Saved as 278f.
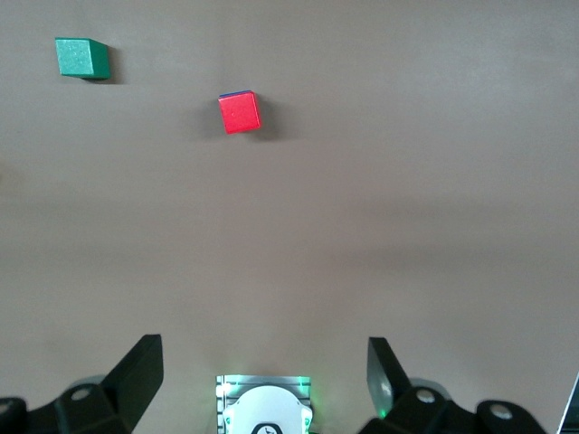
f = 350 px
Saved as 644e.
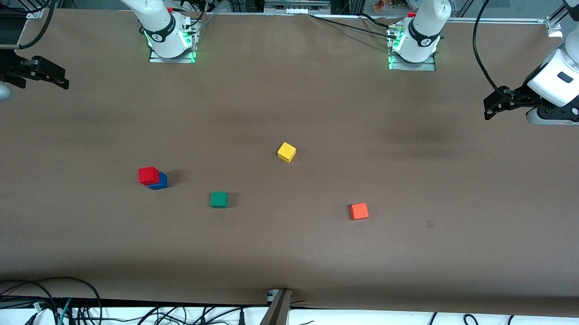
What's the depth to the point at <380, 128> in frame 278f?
That's 0.585 metres.
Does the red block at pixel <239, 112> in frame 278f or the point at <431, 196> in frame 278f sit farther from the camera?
The point at <431, 196> in frame 278f.
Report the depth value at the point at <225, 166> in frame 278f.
About 0.597 metres.
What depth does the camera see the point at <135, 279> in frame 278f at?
I'd say 0.652 metres.
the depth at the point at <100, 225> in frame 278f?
Its depth is about 0.621 metres.
